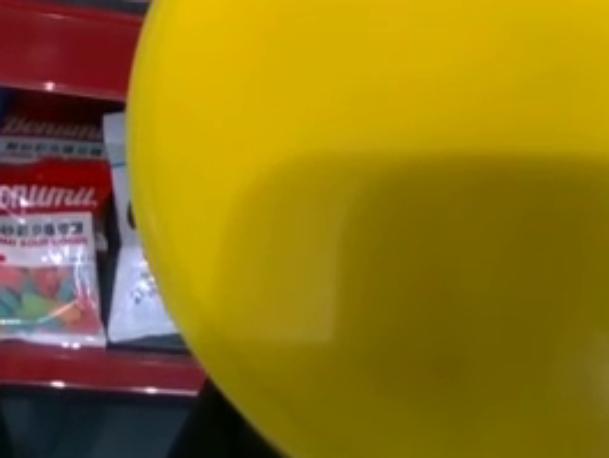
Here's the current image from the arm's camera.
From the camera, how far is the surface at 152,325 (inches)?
28in.
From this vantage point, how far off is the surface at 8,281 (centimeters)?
71cm.
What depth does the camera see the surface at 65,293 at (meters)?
0.71m.
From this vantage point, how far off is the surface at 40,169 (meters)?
0.75m.
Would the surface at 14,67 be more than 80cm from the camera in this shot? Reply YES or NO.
NO.
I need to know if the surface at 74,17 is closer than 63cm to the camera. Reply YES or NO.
YES.
